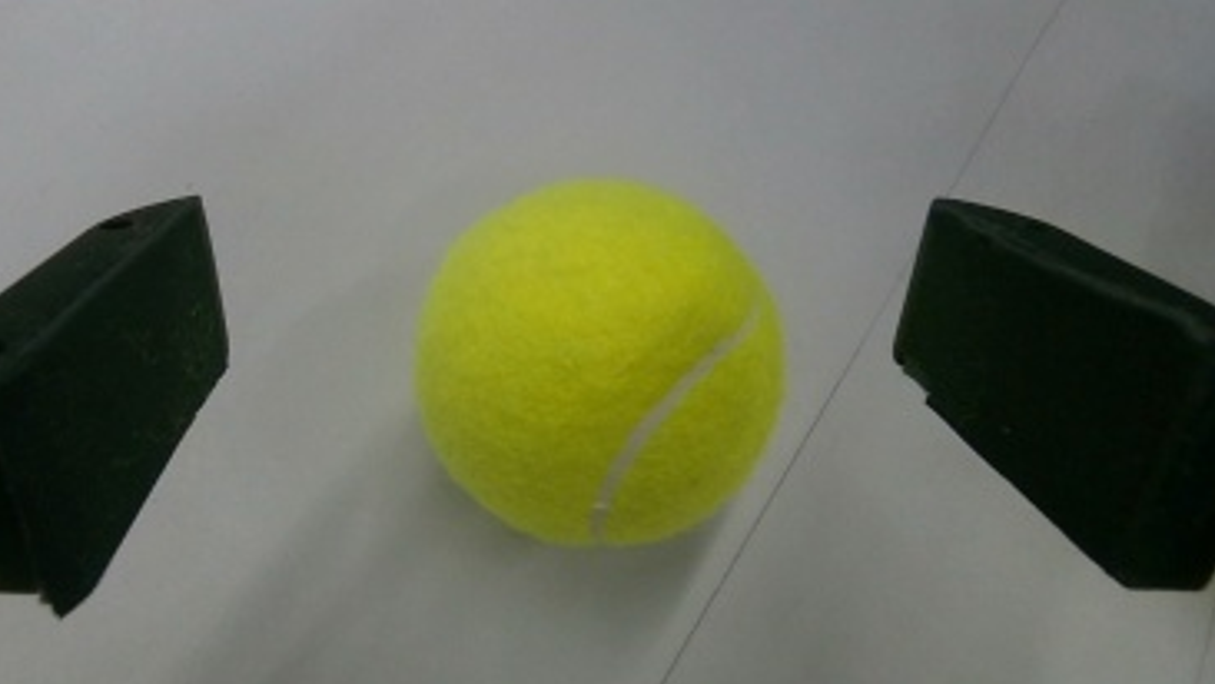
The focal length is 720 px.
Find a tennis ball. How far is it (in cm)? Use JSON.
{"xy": [599, 333], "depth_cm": 10.3}
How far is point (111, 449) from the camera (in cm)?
6.9
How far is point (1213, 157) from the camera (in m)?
0.23
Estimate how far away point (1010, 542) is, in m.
0.16
